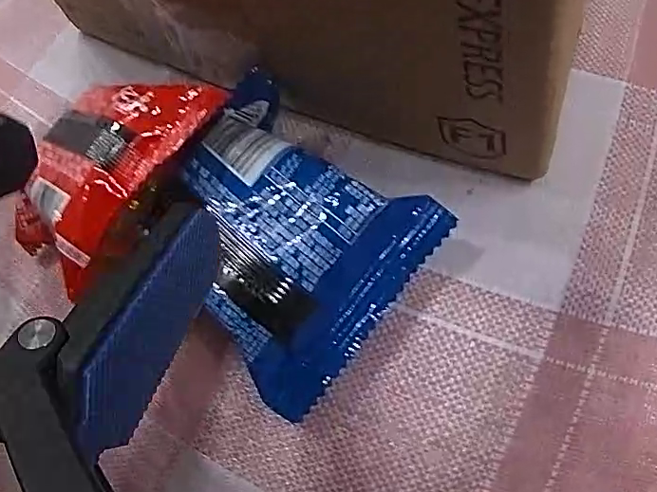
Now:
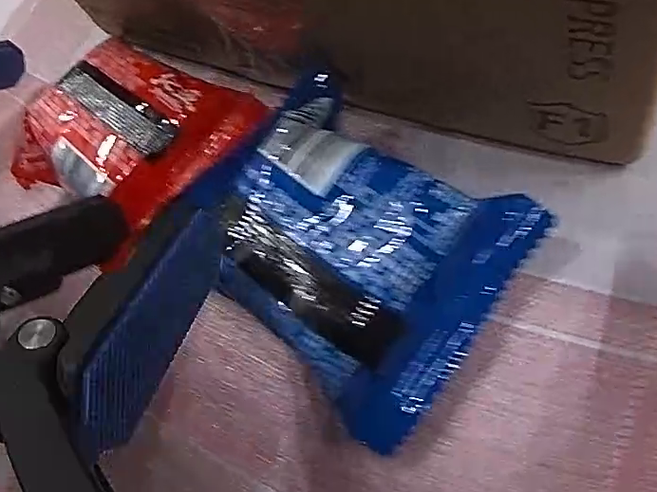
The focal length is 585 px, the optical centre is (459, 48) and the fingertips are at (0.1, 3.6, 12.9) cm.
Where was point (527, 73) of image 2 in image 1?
[433, 90]
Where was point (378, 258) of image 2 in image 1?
[294, 243]
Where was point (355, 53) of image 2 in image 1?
[291, 63]
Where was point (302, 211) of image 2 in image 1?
[233, 198]
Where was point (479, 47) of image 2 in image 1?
[392, 65]
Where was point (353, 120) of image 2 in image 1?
[290, 124]
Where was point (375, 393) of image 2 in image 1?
[287, 366]
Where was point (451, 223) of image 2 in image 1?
[357, 215]
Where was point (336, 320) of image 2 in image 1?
[255, 295]
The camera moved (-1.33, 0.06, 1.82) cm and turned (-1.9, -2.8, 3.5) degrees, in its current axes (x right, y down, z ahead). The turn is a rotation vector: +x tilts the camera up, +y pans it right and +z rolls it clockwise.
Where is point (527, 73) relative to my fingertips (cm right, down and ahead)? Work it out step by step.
In image 1: (433, 90)
Lens distortion: small
Corrected for the turn = (433, 90) rotated by (1.9, 2.8, -3.5) degrees = (464, 71)
Disparity in x = 464 − 527 = -63 px
Pixels from centre = 464 − 459 = 5 px
Depth = (focal length × move right − pixels from centre × move ahead) / disparity = (585 × (-1.33) − 5 × 1.82) / (-63) = (-778.05 − 9.1) / (-63) = -787.15 / (-63) = 12.5 cm
Right of the camera = (x − centre x) × depth / focal length = (527 − 459) × 12.5 / 585 = 1.5 cm
Down from the camera = (y − centre y) × depth / focal length = (73 − 48) × 12.5 / 585 = 0.5 cm
Offset = (right, down, depth) − fingertips = (1.5, 0.5, 12.5) − (0.1, 3.6, 12.9) = (1.4, -3.1, -0.4) cm
Would the fingertips close on that exact spot? no
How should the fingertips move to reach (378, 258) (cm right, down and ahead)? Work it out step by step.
In image 1: (294, 243)
Lens distortion: too large to triangulate
Depth by eye ≈ 12.4 cm
Right of the camera ≈ -1.8 cm
Down from the camera ≈ 4.7 cm
Offset = (right, down, depth) − fingertips = (-1.8, 4.7, 12.4) − (0.1, 3.6, 12.9) = (-1.9, 1.1, -0.5) cm
Would the fingertips close on that exact spot? yes
